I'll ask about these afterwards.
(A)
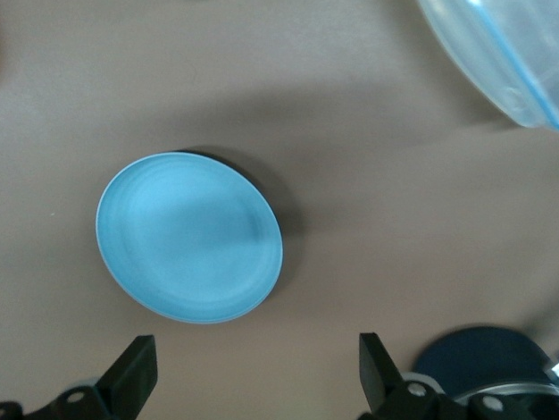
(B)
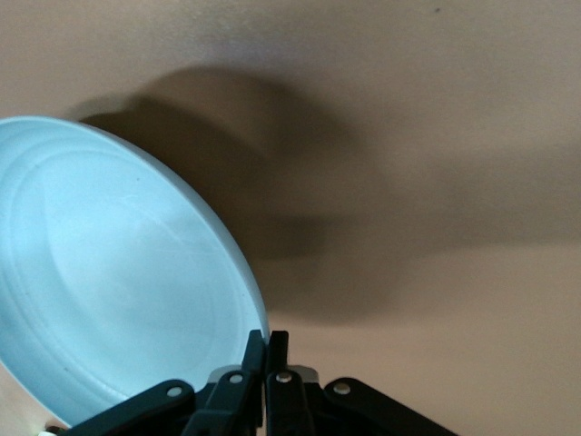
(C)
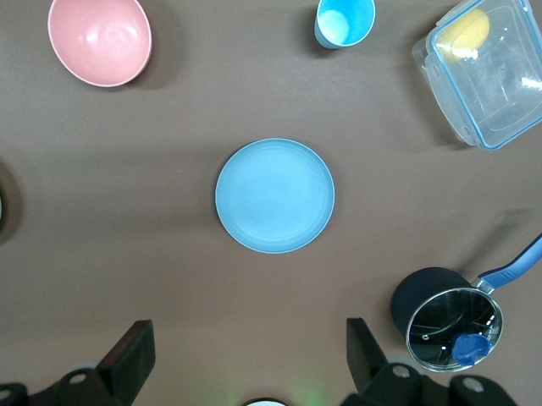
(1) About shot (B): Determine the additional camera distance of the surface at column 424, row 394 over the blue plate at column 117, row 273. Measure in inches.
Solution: Approximately 2.2 inches.
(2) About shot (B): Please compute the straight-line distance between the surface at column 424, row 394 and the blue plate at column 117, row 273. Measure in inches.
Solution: approx 9.6 inches
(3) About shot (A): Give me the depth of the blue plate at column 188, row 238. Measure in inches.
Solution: 15.1 inches, roughly.
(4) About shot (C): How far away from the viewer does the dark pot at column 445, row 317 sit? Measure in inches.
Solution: It's roughly 23.2 inches from the lens.
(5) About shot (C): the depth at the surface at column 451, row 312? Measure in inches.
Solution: The surface at column 451, row 312 sits about 23.0 inches away.
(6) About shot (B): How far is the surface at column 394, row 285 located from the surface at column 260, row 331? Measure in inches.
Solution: It's about 4.3 inches.
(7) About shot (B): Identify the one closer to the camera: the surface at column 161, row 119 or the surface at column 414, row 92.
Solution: I'd say the surface at column 414, row 92.
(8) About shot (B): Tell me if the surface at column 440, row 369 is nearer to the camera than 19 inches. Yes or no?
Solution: Yes
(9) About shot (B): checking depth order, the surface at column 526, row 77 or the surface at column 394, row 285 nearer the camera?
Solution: The surface at column 526, row 77 sits closer.
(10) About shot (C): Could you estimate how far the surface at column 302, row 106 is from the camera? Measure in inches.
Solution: About 21.0 inches.
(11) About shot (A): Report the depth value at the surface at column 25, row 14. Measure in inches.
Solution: About 12.4 inches.
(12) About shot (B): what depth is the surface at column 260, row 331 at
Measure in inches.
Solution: The camera is 6.0 inches from the surface at column 260, row 331.
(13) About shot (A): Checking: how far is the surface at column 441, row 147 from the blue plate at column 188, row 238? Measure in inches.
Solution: Estimated: 10.8 inches.
